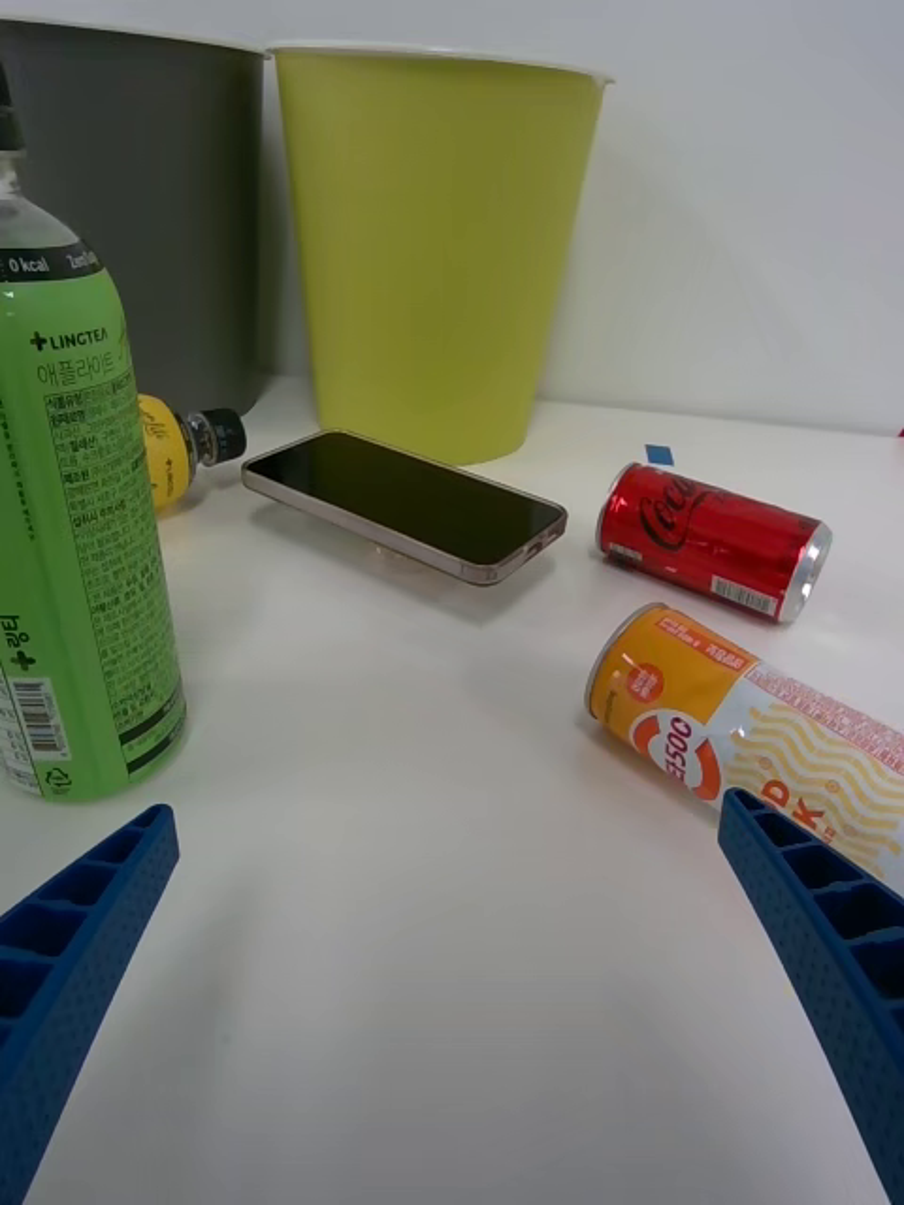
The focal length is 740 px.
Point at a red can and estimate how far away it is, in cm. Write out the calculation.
Pixel: (771, 562)
Endpoints: (607, 500), (815, 578)
Span in the image = sqrt((815 - 607)**2 + (578 - 500)**2) = 222 px
Actual span ~ 10.6 cm
Depth = focal length * actual span / span in the image = 740 * 10.6 / 222 = 35.3 cm
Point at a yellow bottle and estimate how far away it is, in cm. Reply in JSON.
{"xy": [174, 449], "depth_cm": 39.3}
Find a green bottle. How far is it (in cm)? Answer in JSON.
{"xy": [89, 680], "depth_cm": 21.8}
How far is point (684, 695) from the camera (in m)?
0.247
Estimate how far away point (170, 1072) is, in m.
0.179
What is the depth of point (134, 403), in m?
0.205
